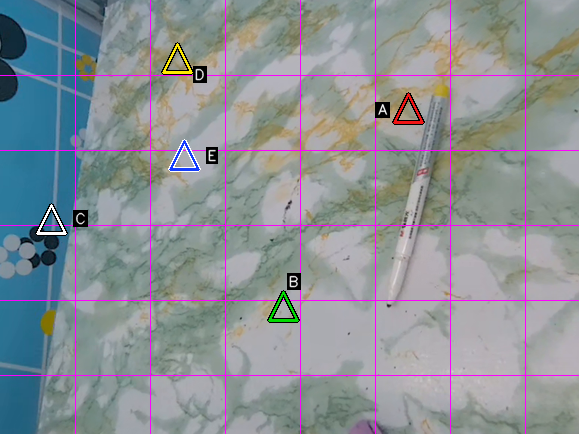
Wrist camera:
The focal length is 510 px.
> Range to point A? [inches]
13 inches
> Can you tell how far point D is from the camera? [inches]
20 inches
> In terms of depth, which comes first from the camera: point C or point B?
point B
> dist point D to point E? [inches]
4 inches
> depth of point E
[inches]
19 inches
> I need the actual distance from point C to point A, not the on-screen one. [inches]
19 inches
